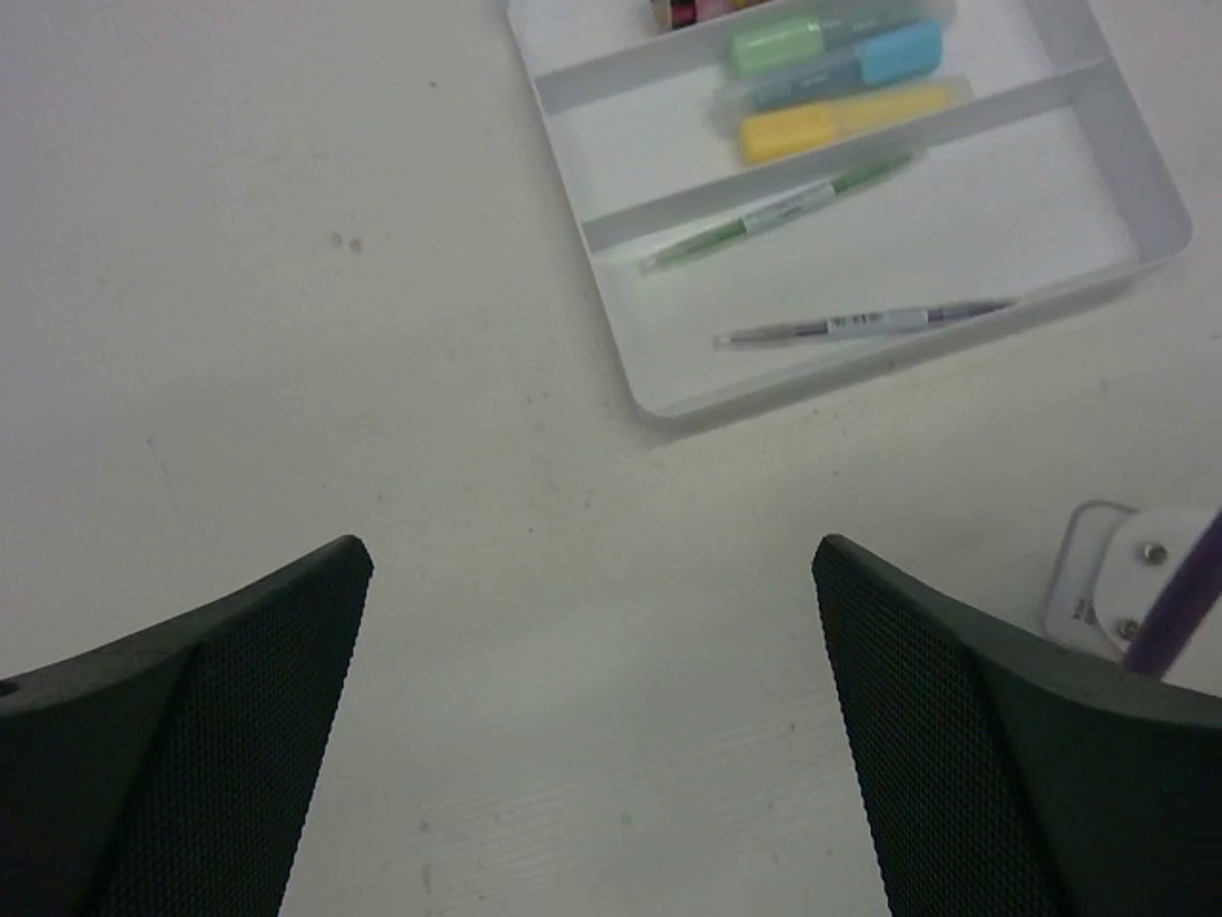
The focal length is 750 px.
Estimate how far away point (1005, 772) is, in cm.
8.2
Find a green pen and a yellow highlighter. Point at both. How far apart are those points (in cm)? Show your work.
Green pen: pixel (812, 199), depth ≈ 36.9 cm
Yellow highlighter: pixel (787, 132), depth ≈ 36.4 cm
Gap in the image plane ≈ 3.4 cm
Depth gap = 36.9 − 36.4 = 0.5 cm
Straight-line distance = √(gap in the image plane² + depth gap²) = √(3.4² + 0.5²) = 3.4 cm
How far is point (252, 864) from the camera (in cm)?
10.4
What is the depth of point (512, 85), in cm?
39.5
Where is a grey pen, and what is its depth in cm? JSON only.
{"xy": [898, 319], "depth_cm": 35.7}
